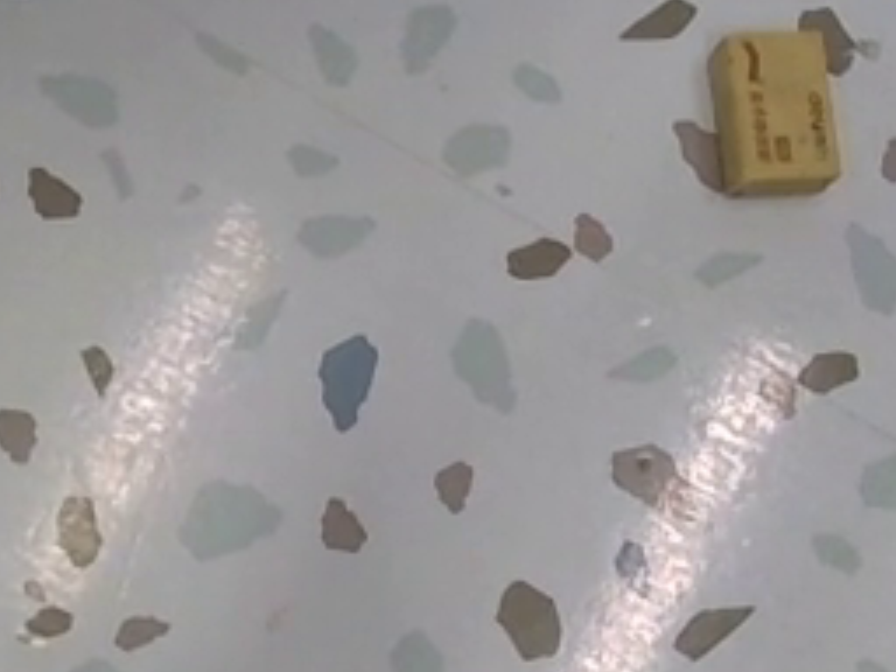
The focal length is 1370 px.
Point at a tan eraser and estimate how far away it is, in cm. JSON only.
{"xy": [771, 75], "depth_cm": 28.4}
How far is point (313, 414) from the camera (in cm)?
27.5
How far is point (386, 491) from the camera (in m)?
0.275
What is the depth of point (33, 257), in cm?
27.1
